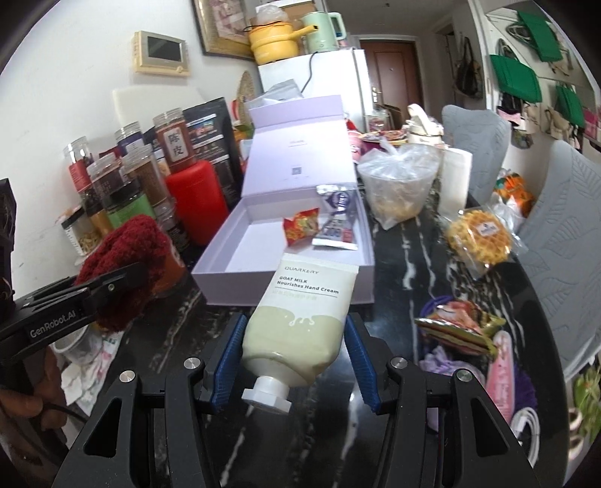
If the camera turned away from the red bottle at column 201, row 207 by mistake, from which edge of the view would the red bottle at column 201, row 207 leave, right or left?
left
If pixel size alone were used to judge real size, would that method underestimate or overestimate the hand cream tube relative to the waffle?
overestimate
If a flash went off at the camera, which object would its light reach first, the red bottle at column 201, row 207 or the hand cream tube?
the hand cream tube
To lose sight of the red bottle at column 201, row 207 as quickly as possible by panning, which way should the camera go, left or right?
right
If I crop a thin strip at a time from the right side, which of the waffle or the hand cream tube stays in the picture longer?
the hand cream tube
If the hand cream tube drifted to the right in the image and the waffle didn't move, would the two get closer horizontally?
yes
